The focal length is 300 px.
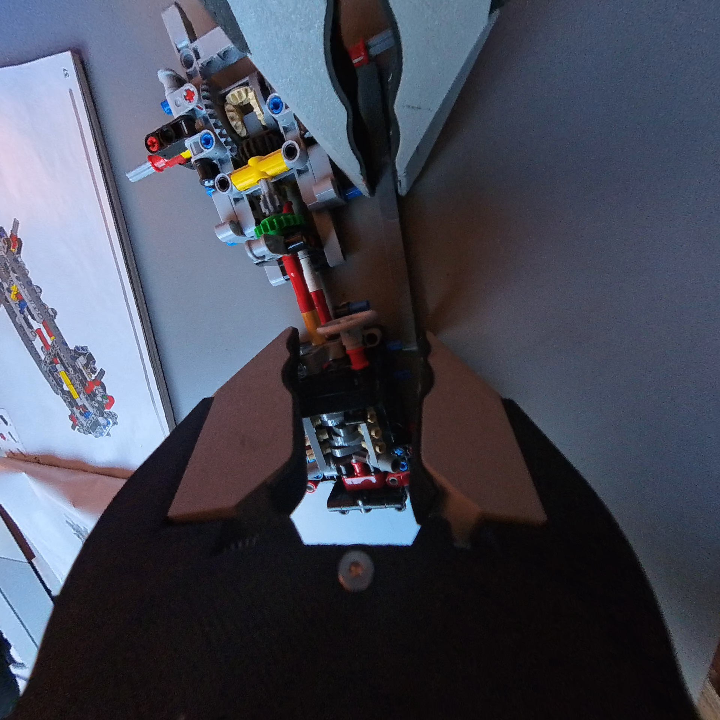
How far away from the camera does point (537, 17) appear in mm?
107

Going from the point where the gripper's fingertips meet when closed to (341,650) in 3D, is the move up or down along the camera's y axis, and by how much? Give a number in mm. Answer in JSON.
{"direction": "down", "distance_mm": 55}

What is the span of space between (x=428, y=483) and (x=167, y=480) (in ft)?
0.19

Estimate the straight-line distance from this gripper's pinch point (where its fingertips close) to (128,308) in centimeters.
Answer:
14.7

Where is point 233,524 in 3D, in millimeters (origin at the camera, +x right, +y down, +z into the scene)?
(-26, 34, 62)

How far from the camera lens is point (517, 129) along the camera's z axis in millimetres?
119

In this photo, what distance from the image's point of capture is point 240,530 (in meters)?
0.06

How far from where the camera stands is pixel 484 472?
0.07m

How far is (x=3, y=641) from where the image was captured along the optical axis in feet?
4.96

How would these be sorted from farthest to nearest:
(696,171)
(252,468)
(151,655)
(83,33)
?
(83,33)
(696,171)
(252,468)
(151,655)

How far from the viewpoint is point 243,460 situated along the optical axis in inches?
2.85

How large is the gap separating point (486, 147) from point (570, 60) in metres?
0.04

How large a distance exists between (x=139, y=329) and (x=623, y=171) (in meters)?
0.26

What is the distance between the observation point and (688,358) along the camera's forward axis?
13.0 cm

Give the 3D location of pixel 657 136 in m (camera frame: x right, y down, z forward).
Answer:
(0.109, -0.081, 0.110)

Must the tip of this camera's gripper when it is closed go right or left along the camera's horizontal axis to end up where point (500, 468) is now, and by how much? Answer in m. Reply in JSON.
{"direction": "right", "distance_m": 0.033}

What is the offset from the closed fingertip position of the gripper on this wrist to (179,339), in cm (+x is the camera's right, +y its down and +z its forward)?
(-11.4, 0.2, 3.8)

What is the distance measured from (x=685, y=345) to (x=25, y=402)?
418mm

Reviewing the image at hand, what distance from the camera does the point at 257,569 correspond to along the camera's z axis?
5.0 centimetres

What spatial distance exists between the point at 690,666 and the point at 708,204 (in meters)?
0.26

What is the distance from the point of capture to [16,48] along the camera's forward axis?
0.15 m

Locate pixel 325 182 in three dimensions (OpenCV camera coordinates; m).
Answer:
(-0.014, -0.070, 0.119)

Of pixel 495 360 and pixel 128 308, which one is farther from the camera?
pixel 128 308

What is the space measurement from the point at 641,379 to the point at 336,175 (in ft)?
0.54

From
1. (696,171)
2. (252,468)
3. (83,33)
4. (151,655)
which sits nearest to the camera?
(151,655)

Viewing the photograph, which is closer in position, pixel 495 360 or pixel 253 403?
pixel 253 403

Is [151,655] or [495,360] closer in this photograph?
[151,655]
